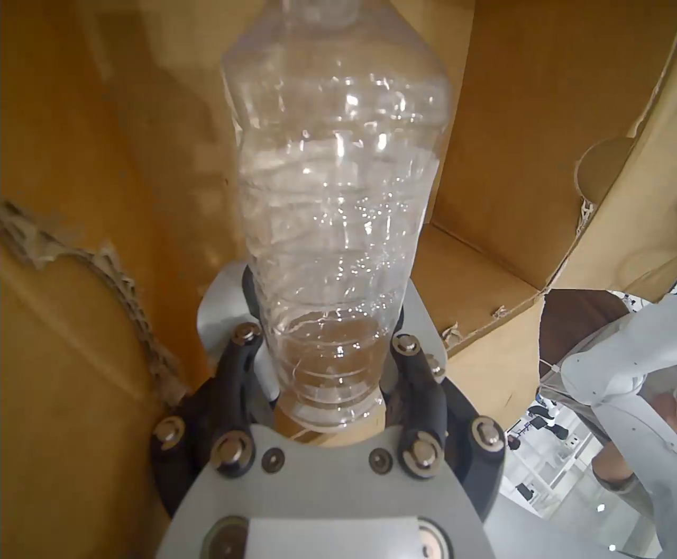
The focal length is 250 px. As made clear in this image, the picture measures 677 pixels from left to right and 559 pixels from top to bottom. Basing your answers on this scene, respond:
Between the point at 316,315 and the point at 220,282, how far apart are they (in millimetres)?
48

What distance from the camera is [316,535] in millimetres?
46

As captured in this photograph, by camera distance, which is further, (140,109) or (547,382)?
(547,382)

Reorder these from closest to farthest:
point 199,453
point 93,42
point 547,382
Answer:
point 199,453, point 93,42, point 547,382

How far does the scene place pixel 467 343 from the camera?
0.177m

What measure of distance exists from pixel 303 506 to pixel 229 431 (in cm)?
2.4

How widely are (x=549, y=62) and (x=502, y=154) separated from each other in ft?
0.230

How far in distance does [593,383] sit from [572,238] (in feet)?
1.678

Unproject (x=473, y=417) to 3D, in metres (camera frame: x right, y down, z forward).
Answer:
(0.041, 0.038, 0.069)

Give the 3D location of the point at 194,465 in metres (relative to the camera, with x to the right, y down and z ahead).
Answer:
(-0.036, 0.049, 0.065)

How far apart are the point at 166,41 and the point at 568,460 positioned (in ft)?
14.953

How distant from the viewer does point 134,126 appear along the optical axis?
14.3 cm

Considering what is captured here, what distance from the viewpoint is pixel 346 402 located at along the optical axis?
10.2 centimetres

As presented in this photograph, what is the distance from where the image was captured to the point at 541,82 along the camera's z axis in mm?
171

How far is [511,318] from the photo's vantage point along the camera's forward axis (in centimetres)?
19.6

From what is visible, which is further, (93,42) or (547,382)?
(547,382)

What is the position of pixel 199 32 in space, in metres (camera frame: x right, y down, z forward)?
(-0.073, -0.142, 0.131)

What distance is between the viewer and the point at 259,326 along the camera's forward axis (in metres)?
0.094

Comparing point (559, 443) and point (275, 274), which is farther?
point (559, 443)

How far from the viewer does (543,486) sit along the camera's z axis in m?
2.692

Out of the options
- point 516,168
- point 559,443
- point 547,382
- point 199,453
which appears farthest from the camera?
point 559,443

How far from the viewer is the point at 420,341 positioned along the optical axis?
95mm

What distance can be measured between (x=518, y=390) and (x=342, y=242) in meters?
0.270
